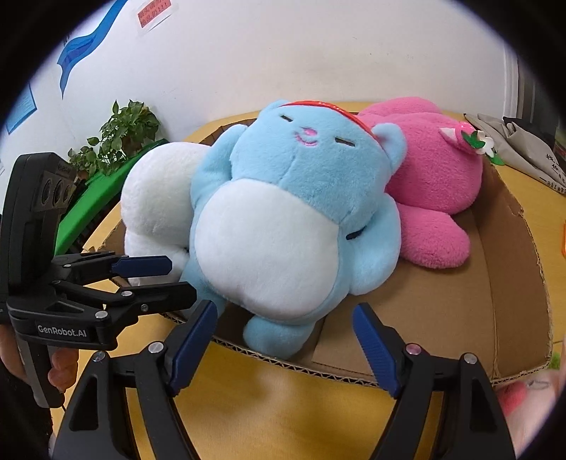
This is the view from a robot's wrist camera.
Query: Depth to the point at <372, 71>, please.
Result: 534mm
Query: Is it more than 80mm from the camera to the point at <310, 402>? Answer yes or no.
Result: Yes
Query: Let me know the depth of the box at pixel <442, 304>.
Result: 152mm
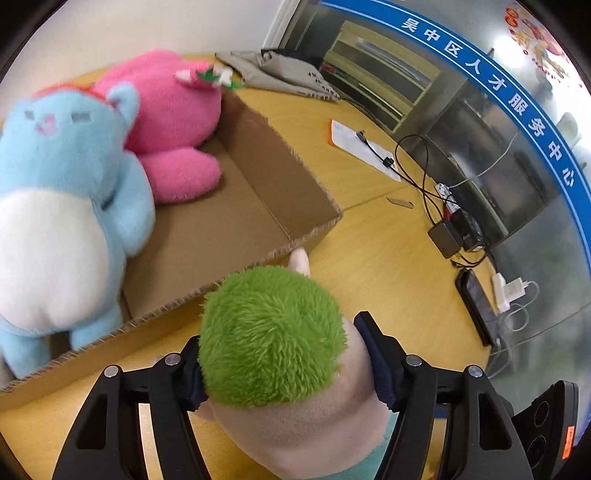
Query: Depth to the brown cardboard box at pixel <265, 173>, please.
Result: 228mm
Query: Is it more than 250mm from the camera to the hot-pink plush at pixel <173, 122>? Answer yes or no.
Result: No
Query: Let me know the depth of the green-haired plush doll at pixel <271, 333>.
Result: 71mm
